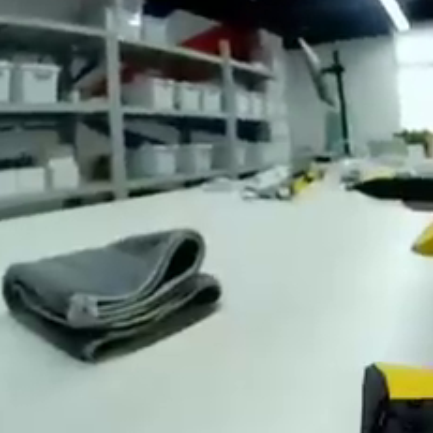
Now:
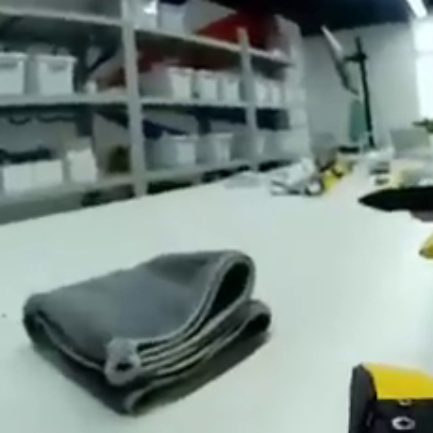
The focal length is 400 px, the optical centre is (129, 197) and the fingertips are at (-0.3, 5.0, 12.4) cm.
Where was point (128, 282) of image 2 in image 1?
[95, 258]
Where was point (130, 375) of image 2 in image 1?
[88, 322]
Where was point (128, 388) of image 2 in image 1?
[87, 335]
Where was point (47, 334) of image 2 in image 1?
[22, 298]
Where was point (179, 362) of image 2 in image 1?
[133, 318]
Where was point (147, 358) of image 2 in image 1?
[104, 313]
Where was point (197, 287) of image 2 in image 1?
[152, 259]
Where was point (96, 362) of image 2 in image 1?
[61, 316]
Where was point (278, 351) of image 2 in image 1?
[226, 318]
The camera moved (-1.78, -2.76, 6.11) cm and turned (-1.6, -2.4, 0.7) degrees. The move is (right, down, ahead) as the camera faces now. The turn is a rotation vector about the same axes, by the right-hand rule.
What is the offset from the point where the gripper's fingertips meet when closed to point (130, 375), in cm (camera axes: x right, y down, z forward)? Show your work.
In image 1: (88, 322)
Lens distortion: too large to triangulate
Depth by eye: about 23.9 cm
Right of the camera: about 0.1 cm
Down from the camera: about 11.5 cm
Offset = (right, down, depth) - fingertips = (0.1, 11.5, 23.9) - (-0.3, 5.0, 12.4) = (0.4, 6.5, 11.5) cm
Would the fingertips close on that exact spot? no
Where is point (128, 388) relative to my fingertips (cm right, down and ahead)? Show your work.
In image 1: (87, 335)
Lens distortion: too large to triangulate
Depth by eye: about 26.7 cm
Right of the camera: about -0.1 cm
Down from the camera: about 14.0 cm
Offset = (right, down, depth) - fingertips = (-0.1, 14.0, 26.7) - (-0.3, 5.0, 12.4) = (0.2, 9.0, 14.3) cm
Would the fingertips close on that exact spot? no
